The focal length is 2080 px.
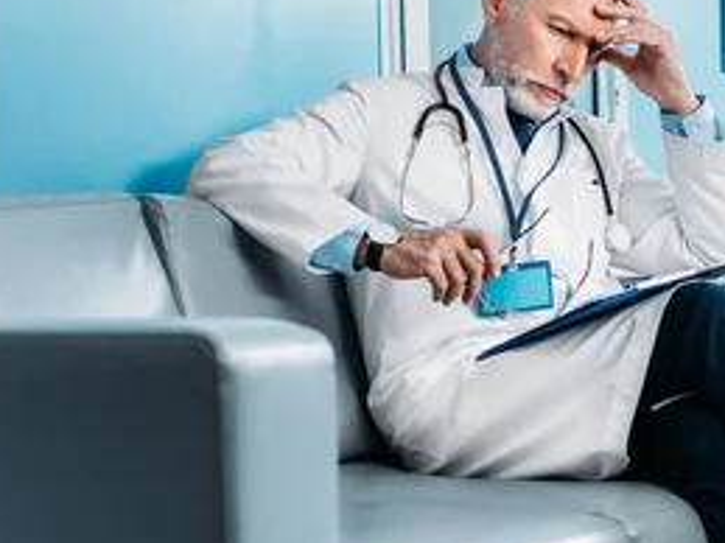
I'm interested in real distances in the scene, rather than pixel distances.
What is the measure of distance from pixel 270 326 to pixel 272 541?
176 mm

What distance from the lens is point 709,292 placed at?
98.5 inches

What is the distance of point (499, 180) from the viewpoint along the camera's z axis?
2.83m

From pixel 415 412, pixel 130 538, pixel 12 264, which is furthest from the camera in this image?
pixel 415 412

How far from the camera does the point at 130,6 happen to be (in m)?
2.84

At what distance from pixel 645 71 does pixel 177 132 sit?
656 mm

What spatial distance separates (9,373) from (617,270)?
1.51m

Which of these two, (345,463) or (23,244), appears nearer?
(23,244)

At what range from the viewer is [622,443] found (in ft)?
8.30

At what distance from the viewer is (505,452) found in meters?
2.58

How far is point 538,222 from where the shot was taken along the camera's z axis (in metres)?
2.84

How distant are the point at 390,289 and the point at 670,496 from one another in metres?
0.49

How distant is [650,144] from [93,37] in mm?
1785

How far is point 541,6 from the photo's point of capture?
285cm

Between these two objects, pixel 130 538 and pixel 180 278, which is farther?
pixel 180 278

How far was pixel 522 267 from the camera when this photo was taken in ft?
8.72

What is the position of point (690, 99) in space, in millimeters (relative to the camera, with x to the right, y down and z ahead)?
(464, -245, 2938)

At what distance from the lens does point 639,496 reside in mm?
2401

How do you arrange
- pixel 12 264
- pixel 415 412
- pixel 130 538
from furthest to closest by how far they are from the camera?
pixel 415 412
pixel 12 264
pixel 130 538

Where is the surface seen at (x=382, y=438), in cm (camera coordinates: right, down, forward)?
(3, 23, 285)

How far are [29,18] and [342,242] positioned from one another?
0.50 meters

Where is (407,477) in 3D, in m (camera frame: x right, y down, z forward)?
(0.06, 0.26, 2.61)
